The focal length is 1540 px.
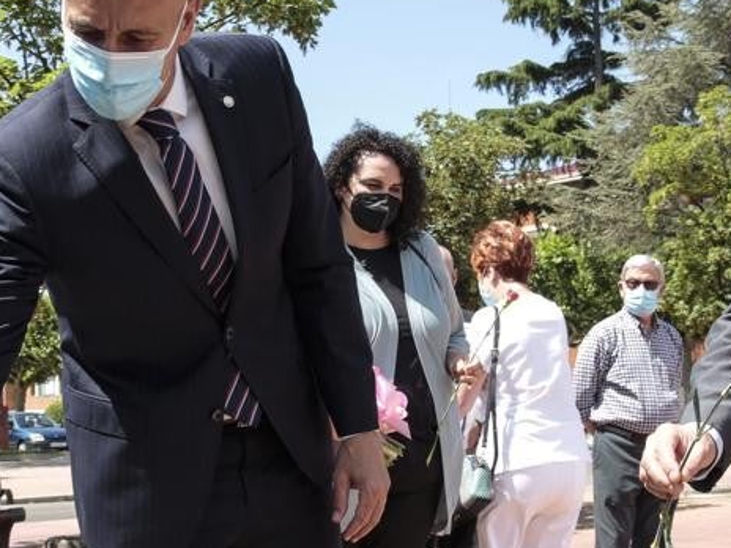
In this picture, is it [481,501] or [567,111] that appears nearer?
[481,501]

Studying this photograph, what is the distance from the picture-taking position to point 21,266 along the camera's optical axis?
9.28 feet

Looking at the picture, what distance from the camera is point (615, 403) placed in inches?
334

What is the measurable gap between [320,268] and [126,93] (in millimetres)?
555

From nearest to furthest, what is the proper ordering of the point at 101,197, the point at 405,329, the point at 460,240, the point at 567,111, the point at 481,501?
the point at 101,197 < the point at 405,329 < the point at 481,501 < the point at 460,240 < the point at 567,111

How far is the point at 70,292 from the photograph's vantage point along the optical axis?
288 centimetres

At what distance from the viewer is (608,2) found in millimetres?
58947

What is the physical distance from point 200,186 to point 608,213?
41.9 metres

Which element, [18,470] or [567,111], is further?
[567,111]

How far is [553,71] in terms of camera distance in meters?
58.9

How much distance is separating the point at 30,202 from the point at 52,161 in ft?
0.28

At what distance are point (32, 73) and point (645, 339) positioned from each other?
27.6 feet

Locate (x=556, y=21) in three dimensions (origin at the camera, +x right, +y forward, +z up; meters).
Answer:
(7.18, 58.83, 9.50)

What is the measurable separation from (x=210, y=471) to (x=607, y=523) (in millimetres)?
5847

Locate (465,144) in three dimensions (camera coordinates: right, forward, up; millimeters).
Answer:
(1915, 29884, 2495)

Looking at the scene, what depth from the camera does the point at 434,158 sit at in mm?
29907

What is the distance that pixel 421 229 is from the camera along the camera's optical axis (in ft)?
18.0

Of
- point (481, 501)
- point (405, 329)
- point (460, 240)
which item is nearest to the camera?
point (405, 329)

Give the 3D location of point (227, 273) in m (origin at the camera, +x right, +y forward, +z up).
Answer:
(-0.27, 2.96, 0.00)

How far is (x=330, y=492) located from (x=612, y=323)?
5.72 m

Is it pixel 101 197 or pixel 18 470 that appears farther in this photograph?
pixel 18 470

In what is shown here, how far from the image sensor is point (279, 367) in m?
2.98

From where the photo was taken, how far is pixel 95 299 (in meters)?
2.87
